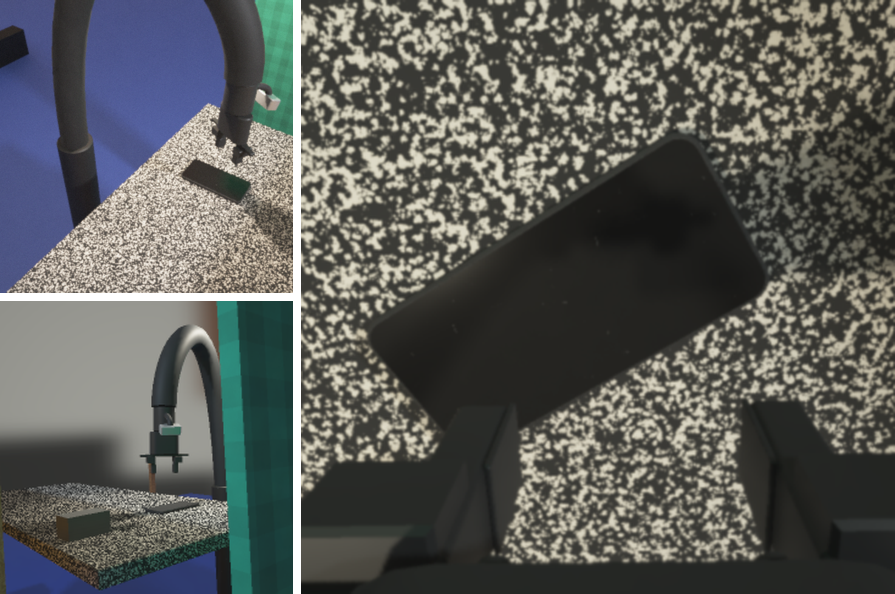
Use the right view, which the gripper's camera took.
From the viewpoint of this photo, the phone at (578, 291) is 20.2 centimeters away.
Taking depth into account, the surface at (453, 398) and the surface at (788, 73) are 17.6 centimeters apart.
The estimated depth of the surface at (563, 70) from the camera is 18.4 centimeters.
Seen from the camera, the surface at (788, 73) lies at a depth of 18.3 centimeters.
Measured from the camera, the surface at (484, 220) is 20.1 centimeters away.
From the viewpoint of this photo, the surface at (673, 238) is 19.5 centimeters away.
